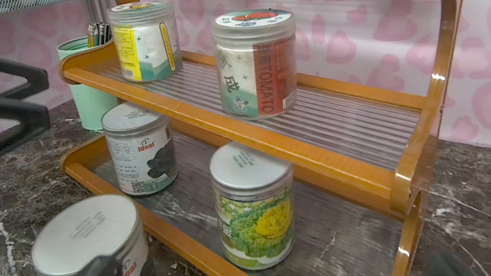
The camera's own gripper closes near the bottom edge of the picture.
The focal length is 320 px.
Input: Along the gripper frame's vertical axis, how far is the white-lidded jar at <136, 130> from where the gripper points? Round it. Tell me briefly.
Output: It's 0.13 m down in the gripper's frame.
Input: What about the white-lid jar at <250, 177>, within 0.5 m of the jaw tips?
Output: Yes.
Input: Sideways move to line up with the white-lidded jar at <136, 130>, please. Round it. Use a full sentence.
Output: The arm's lateral step to align the jaws with the white-lidded jar at <136, 130> is 0.17 m to the left.
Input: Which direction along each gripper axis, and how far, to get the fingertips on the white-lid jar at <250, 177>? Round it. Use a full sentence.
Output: Move the gripper 0.02 m to the left, 0.11 m down and 0.17 m forward.
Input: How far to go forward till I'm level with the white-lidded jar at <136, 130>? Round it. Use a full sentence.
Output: Depth-wise, along the approach, the white-lidded jar at <136, 130> lies in front of the fingers by 0.28 m.
